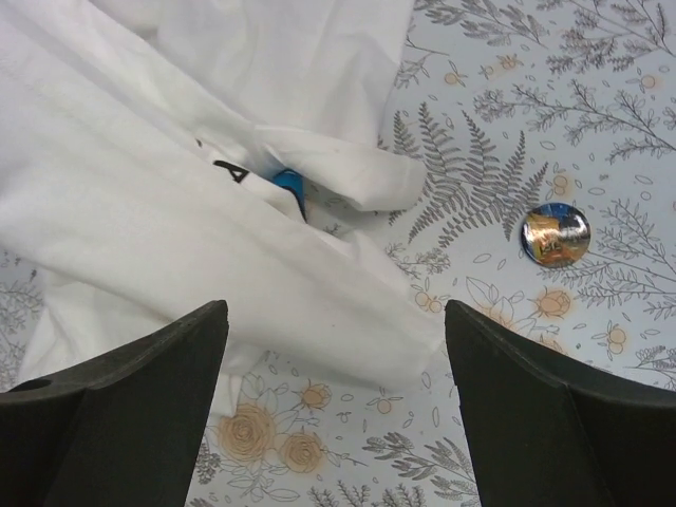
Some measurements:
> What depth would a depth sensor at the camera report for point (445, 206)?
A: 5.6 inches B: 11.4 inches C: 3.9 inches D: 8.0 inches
B
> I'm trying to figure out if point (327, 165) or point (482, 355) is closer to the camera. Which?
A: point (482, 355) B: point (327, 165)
A
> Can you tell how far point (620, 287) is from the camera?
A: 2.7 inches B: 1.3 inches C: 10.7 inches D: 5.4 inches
C
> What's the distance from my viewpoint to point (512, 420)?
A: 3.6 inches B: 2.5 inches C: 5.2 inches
A
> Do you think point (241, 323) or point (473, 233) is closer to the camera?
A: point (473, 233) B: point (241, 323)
B
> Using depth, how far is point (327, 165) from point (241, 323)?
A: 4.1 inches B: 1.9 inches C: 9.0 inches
A
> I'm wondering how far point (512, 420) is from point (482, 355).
0.8 inches.
